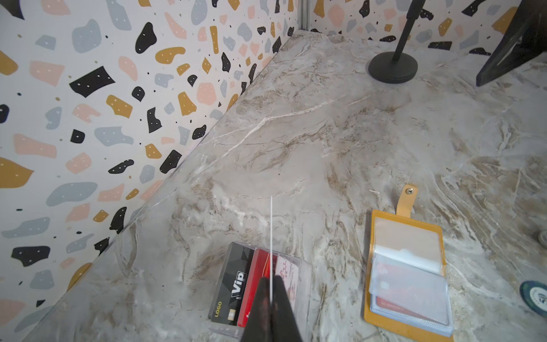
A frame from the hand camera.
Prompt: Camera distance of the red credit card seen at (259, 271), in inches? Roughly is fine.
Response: 10 inches

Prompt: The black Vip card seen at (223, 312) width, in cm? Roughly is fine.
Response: 4 centimetres

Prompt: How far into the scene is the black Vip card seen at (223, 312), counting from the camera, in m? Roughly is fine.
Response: 0.24 metres

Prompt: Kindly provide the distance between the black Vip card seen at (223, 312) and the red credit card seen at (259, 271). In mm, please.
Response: 61 millimetres

